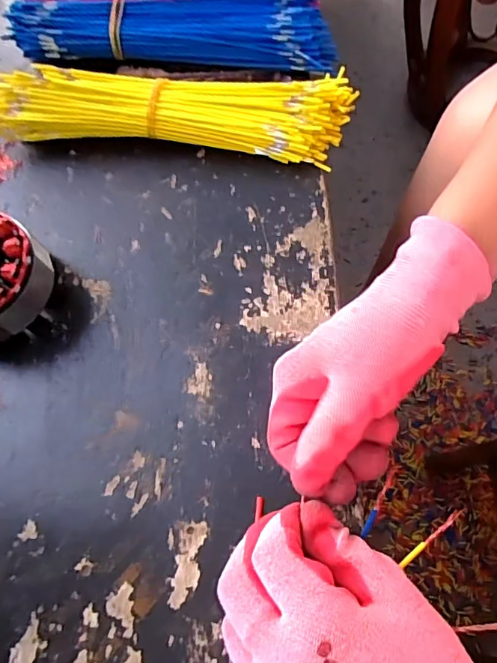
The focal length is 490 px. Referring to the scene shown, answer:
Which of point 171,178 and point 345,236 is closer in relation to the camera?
point 171,178

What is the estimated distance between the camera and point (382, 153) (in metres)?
1.11

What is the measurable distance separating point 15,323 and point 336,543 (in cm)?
25.7

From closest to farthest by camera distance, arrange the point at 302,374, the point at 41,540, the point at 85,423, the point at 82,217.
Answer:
1. the point at 302,374
2. the point at 41,540
3. the point at 85,423
4. the point at 82,217

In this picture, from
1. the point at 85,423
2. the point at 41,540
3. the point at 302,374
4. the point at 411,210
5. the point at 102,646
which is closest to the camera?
the point at 302,374

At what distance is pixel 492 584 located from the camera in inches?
26.45

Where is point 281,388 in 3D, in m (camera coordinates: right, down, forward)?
(0.020, 0.030, 0.239)

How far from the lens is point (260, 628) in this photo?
0.18 m

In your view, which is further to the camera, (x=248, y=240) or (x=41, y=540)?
(x=248, y=240)

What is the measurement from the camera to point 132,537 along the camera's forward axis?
296mm

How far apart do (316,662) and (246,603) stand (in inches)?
1.49

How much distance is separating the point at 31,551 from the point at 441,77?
1.09 m

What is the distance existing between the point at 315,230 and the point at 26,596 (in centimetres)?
28.9

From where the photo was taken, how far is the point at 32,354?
36.9cm

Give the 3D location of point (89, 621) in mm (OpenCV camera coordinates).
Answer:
(-82, 163, 281)

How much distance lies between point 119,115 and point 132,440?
0.789ft

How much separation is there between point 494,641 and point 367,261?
0.72 metres

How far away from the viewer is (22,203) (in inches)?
16.68

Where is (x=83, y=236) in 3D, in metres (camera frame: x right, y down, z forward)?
(-0.107, -0.063, 0.401)

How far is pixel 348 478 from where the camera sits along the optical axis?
0.741ft

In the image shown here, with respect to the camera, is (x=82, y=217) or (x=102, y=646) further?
(x=82, y=217)

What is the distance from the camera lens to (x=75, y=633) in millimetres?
280

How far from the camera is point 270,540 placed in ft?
0.65
